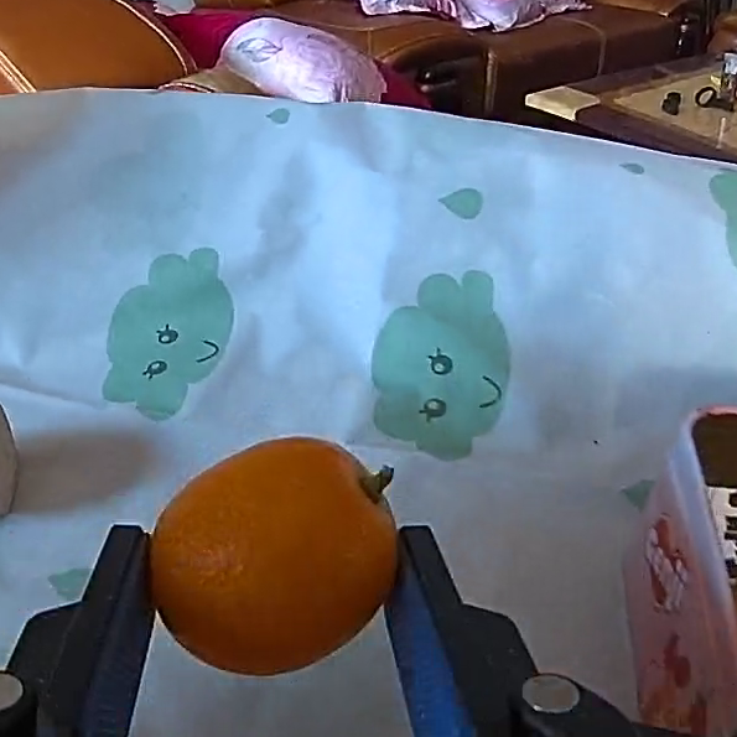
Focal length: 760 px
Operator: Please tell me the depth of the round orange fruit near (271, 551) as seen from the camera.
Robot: 103 mm
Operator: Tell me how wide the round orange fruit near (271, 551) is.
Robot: 36 mm
